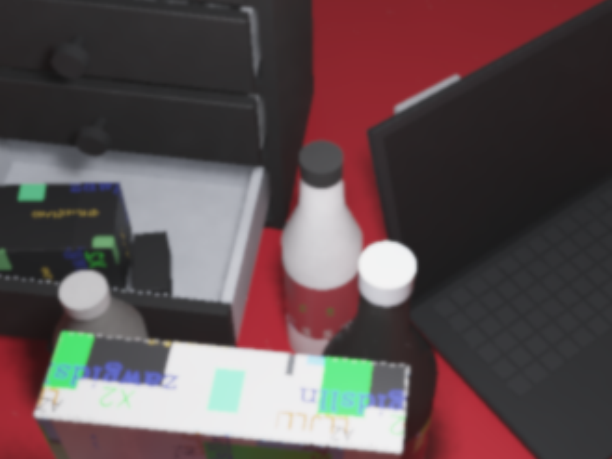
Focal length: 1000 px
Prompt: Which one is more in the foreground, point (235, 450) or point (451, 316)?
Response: Point (235, 450)

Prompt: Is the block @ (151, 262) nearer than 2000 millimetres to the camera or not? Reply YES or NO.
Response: YES

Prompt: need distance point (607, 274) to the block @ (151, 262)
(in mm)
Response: Around 401 millimetres

